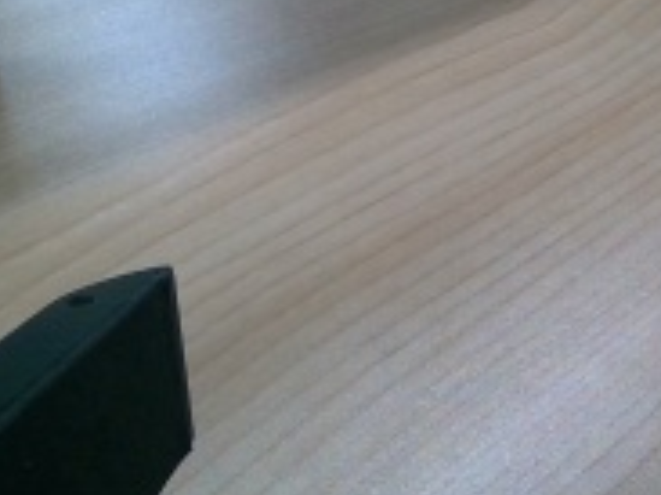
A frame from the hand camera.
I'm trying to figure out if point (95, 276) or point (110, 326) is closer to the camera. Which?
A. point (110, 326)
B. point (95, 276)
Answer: A
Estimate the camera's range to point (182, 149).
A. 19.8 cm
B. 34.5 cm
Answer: A
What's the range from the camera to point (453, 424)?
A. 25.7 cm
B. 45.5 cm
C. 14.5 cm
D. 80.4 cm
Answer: C
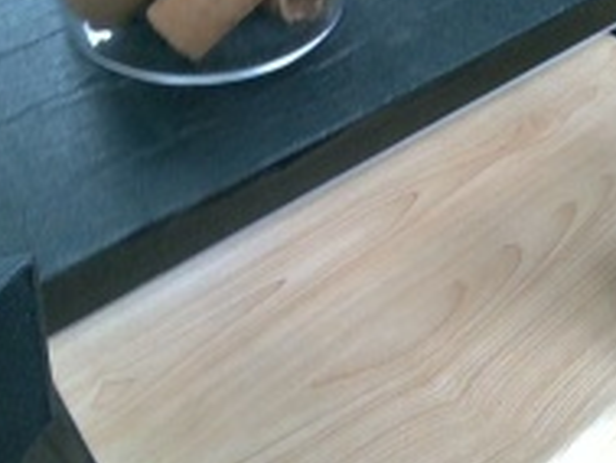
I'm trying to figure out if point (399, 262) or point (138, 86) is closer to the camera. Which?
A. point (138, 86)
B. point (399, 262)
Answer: A
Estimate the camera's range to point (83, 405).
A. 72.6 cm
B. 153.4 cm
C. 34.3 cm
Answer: C
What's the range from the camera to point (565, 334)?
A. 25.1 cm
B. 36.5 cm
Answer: B
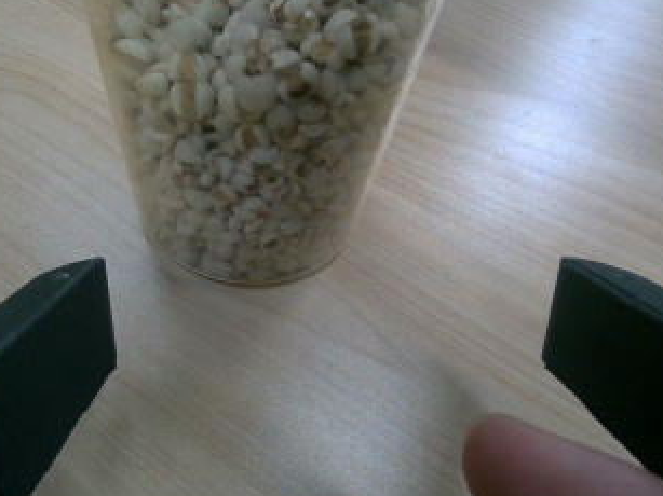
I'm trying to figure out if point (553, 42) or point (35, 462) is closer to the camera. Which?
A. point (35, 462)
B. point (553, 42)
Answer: A
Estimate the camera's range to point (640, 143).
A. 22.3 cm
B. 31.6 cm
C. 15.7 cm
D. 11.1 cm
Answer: A
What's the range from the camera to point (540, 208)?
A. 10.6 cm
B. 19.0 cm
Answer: B
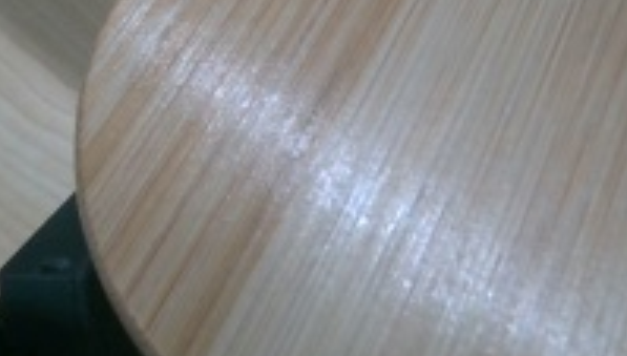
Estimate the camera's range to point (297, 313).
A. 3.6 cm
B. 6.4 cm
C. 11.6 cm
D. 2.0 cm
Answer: B
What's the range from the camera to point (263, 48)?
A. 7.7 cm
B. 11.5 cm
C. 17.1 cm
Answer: A
